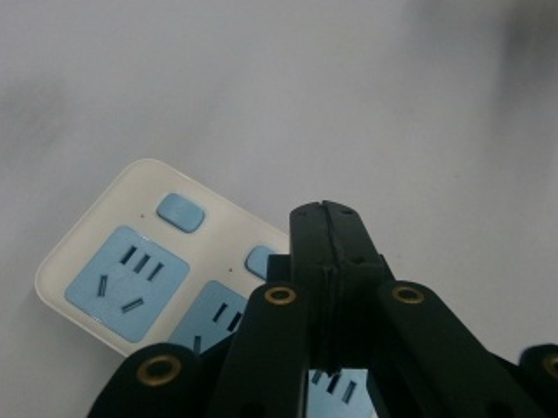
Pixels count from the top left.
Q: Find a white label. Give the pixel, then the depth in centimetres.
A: white label not found
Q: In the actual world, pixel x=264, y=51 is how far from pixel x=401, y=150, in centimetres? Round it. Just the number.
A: 10
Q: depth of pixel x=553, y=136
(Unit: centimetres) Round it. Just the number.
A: 23
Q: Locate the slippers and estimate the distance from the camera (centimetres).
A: not in frame
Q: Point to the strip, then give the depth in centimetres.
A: x=119, y=270, 15 centimeters
